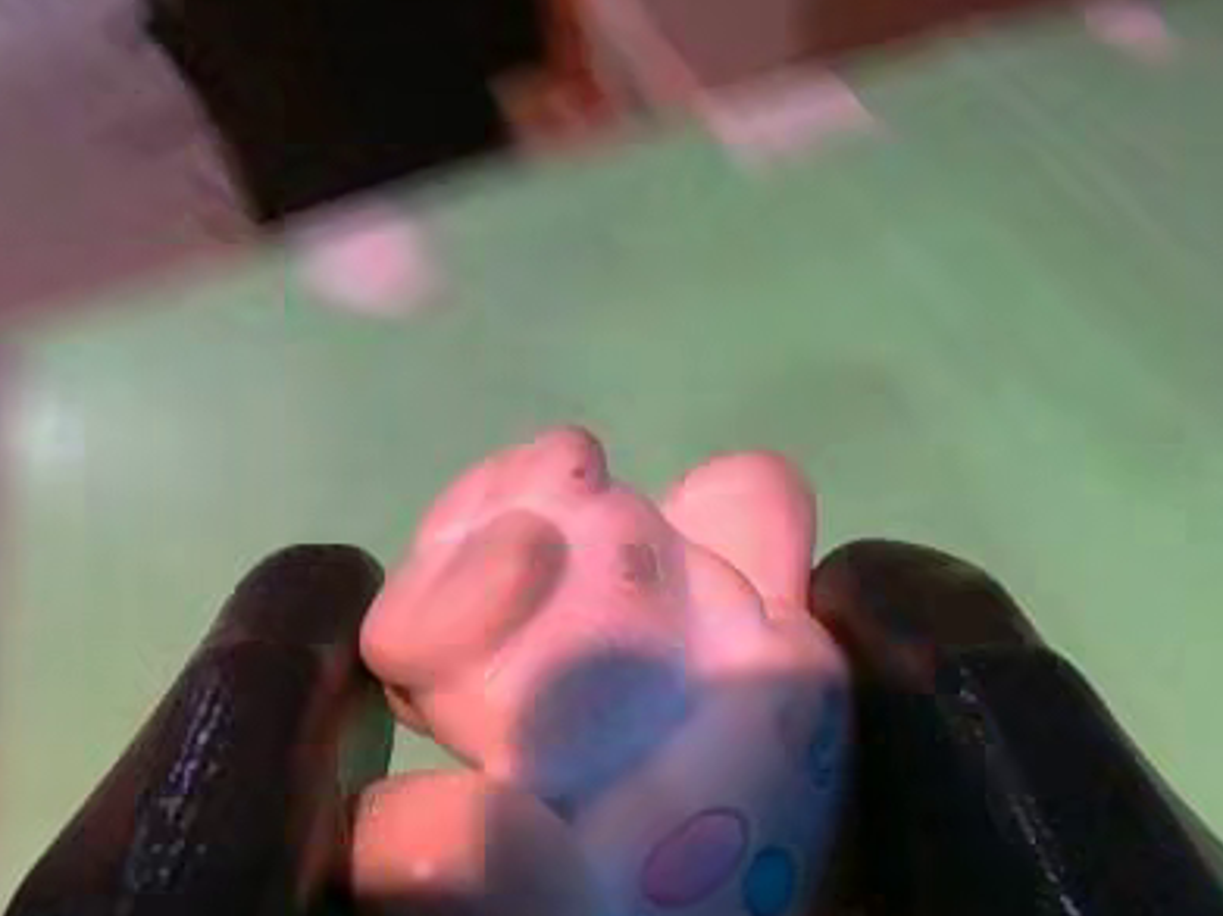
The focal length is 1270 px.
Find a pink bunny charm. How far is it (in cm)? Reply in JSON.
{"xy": [614, 651], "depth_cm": 7.4}
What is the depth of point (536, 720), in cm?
7.3
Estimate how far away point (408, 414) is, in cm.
32.8
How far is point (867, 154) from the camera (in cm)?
36.5
